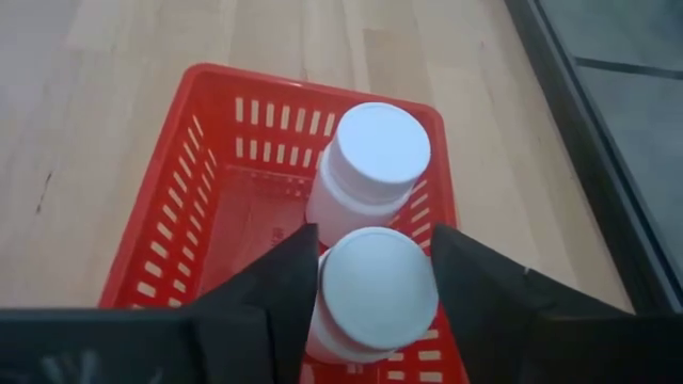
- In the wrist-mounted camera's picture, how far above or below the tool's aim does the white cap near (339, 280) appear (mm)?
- down: 3 mm
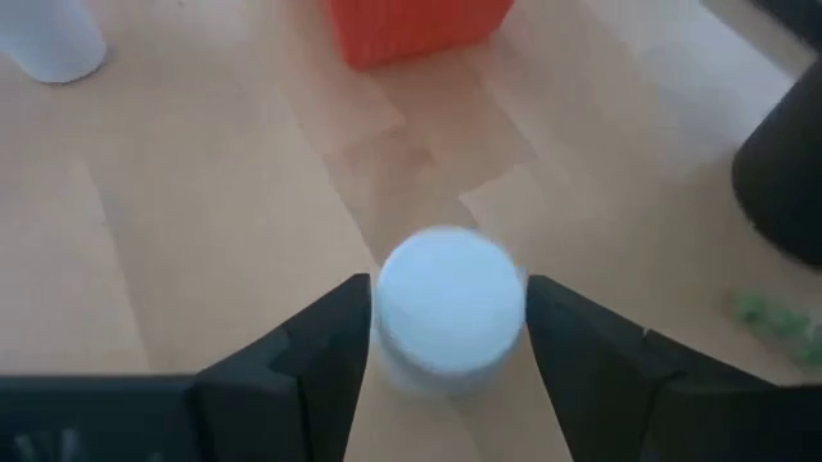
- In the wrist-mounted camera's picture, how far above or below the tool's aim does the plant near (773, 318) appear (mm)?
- down: 36 mm
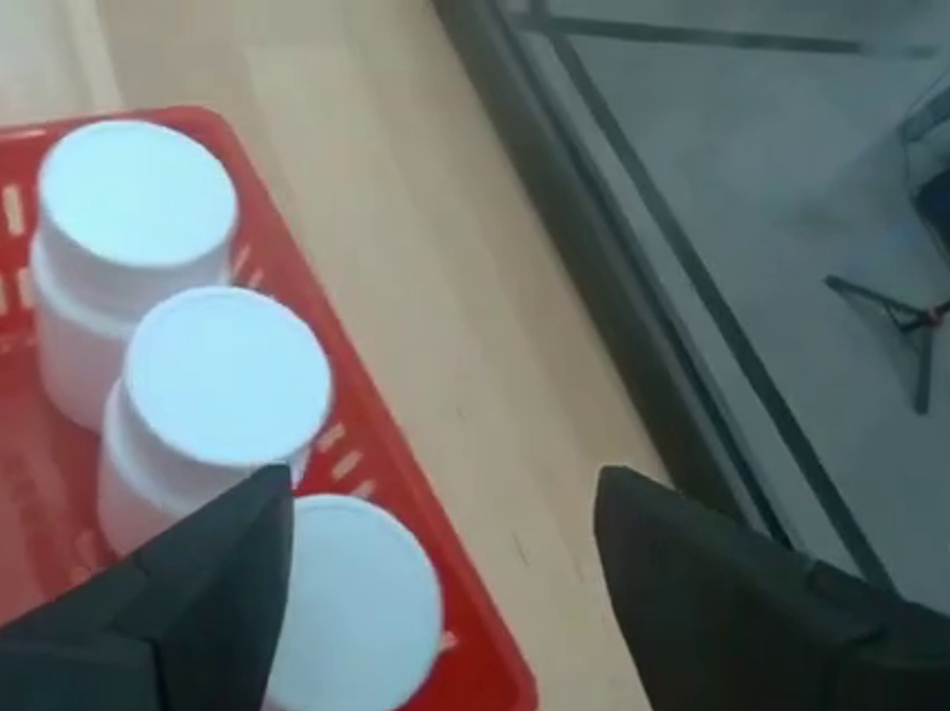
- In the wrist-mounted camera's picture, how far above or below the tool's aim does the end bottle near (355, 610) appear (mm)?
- down: 15 mm
